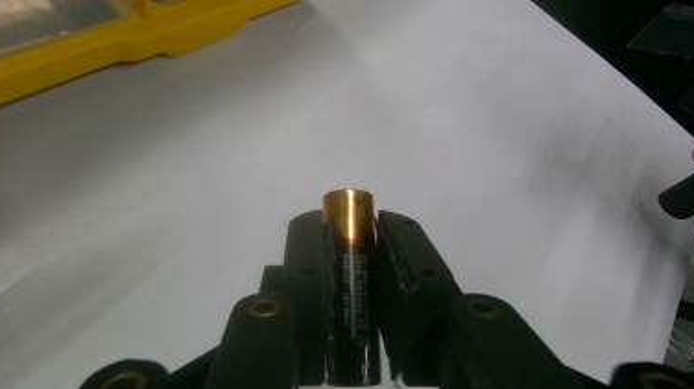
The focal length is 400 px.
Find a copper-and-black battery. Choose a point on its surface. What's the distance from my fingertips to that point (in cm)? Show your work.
Where the fingertips would meet: pixel (348, 244), depth: about 11.2 cm
Copper-and-black battery: pixel (347, 207), depth: about 8.8 cm
Forward = object depth - fingertip depth = 8.8 - 11.2 = -2.4 cm
Right of the fingertips: about -0.2 cm
Down from the fingertips: about -1.0 cm
Straight-line distance = sqrt(forward^2 + right^2 + down^2) = sqrt((-2.4)^2 + (-0.2)^2 + (-1.0)^2) = 2.6 cm
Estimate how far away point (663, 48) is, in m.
0.23
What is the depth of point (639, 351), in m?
0.25
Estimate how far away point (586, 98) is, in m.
0.36
